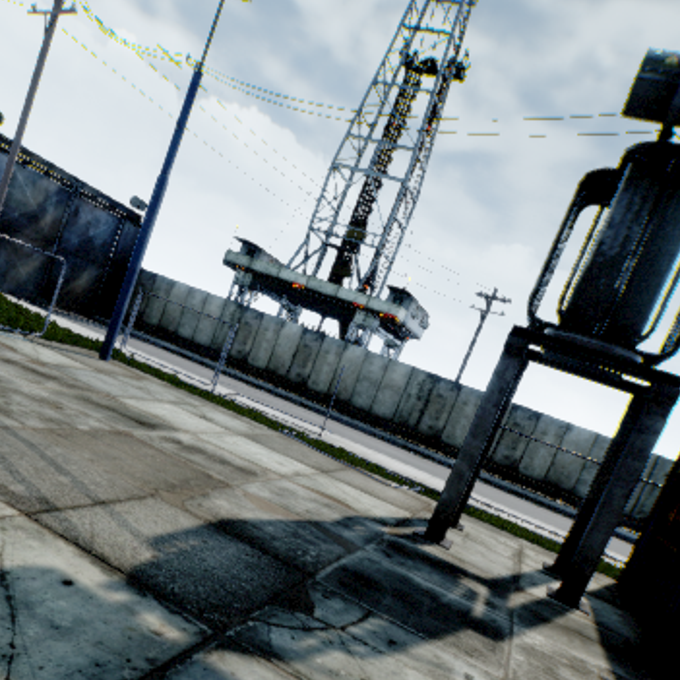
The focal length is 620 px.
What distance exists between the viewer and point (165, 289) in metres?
35.6

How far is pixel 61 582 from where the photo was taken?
3898 mm

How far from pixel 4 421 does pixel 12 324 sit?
1064 centimetres

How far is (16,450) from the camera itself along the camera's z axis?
6.26 m

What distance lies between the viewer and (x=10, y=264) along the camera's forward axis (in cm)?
2783

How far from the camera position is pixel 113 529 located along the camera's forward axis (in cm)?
517

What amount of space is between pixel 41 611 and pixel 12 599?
0.20 m

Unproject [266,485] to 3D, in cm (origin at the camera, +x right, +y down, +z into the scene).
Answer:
(-115, 226, 925)

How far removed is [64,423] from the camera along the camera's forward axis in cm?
820

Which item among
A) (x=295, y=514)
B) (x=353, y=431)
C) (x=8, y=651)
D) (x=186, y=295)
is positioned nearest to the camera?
(x=8, y=651)

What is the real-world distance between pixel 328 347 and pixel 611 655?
2539 cm

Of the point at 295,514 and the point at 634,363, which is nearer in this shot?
the point at 295,514

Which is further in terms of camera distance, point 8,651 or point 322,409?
point 322,409

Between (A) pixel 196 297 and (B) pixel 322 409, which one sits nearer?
(B) pixel 322 409

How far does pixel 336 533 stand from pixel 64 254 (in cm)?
2751

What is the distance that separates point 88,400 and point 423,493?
8.19 m

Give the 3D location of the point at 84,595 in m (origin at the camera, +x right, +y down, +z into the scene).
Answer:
(-1.74, 1.74, 3.84)

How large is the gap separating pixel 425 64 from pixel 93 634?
174 ft

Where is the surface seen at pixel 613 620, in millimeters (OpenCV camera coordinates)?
(4088, 4272, 9298)

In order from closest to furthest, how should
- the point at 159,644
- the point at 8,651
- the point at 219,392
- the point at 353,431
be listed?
the point at 8,651, the point at 159,644, the point at 219,392, the point at 353,431

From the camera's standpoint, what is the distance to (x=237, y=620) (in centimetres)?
439

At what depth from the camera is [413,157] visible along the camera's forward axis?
45545mm

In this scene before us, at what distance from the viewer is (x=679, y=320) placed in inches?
421
